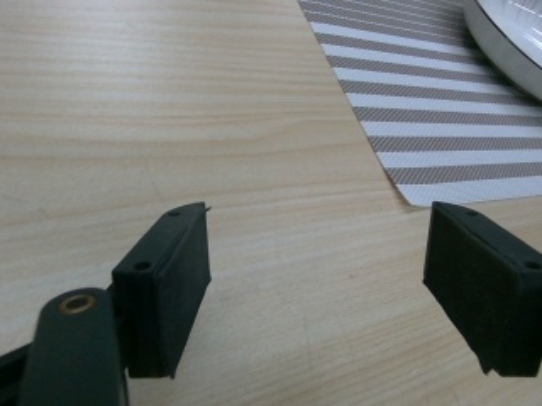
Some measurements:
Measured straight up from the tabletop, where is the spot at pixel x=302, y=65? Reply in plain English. Relative to the tabletop, the height of the spot at pixel x=302, y=65 is 0.000 metres.
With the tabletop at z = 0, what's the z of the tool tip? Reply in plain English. The fingertips are 0.038 metres off the tabletop.
